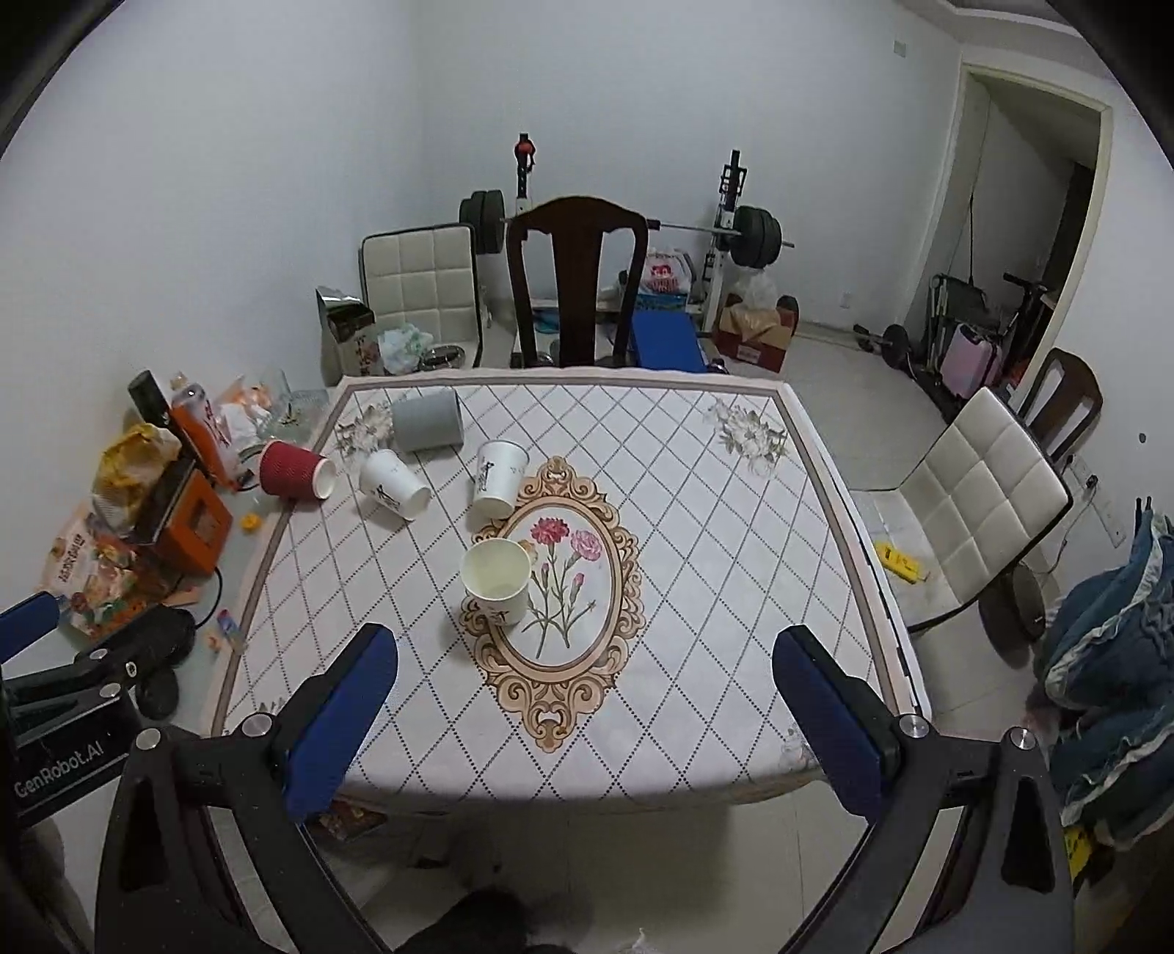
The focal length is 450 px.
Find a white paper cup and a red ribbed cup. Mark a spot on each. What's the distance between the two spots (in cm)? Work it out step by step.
White paper cup: pixel (498, 580), depth ≈ 47.0 cm
Red ribbed cup: pixel (296, 470), depth ≈ 56.1 cm
Difference across the image ≈ 35.0 cm
Depth difference = 56.1 - 47.0 = 9.1 cm
Straight-line distance = √(difference across the image² + depth difference²) = √(35.0² + 9.1²) = 36.2 cm
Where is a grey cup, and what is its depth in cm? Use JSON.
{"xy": [429, 420], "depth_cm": 63.1}
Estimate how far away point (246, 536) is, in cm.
56.0
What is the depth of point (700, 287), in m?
2.21
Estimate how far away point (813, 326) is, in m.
2.50
